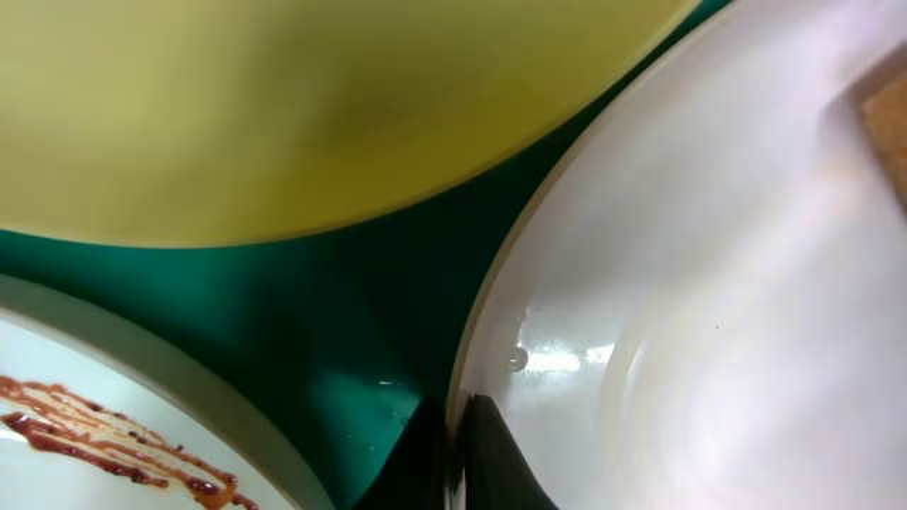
From the camera, how far is the smeared white plate @ column 58, row 347? Answer in centimetres. Just the number.
8.2
What left-right and up-down translation of the end effector aligns it with the smeared white plate @ column 58, row 347, leaving depth alone? Answer in centimetres. Just the number. Use signs: + is left and down.
[+7.1, -2.1]
